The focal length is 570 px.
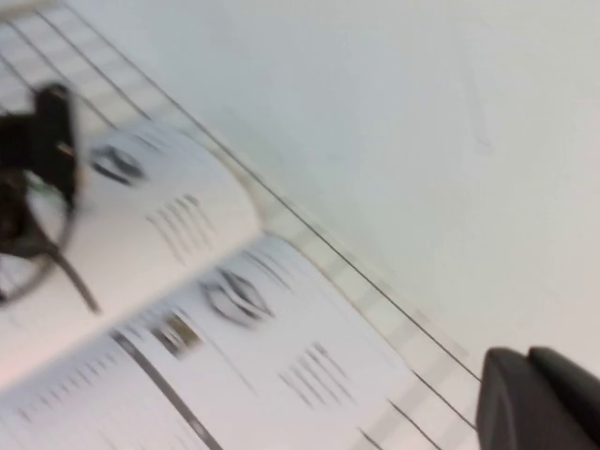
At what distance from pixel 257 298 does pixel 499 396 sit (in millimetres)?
416

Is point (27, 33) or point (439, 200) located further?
point (27, 33)

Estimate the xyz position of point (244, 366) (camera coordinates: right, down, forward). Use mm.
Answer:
(-45, 107, 472)

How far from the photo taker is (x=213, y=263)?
1.744 feet

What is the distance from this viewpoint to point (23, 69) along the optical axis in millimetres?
664

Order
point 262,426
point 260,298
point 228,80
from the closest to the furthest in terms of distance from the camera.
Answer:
point 262,426, point 260,298, point 228,80

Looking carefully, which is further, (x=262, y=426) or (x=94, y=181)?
(x=94, y=181)

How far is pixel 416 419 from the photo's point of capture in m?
0.48

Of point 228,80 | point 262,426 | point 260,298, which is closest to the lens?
point 262,426

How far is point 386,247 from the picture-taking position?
1.756 feet

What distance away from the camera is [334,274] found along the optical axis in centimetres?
55.2

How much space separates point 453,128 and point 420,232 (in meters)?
0.11

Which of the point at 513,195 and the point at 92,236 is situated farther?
the point at 92,236

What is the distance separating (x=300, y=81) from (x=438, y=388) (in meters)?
0.30

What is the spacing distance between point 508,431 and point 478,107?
0.33m

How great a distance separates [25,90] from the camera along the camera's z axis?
644 millimetres

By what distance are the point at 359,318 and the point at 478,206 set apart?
0.520 ft

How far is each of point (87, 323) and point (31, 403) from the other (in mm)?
73

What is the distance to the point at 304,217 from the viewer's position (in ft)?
1.94

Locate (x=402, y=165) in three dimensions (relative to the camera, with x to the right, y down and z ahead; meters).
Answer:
(0.085, -0.059, 0.467)

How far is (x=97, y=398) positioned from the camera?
42.7cm

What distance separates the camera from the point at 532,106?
358mm

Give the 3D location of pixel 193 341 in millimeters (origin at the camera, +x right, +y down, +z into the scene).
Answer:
(-87, 87, 473)
